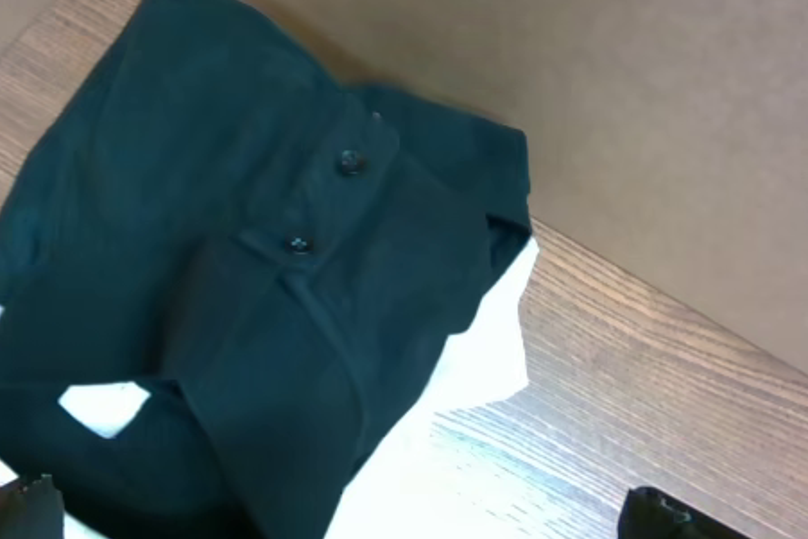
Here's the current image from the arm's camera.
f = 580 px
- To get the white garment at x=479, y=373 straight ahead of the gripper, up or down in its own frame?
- It's down.
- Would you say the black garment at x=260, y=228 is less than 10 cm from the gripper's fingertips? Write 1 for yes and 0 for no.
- 0
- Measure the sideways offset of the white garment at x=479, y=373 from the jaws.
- That's 7.7 cm right.
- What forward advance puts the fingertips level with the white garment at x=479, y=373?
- Approx. 20.8 cm.
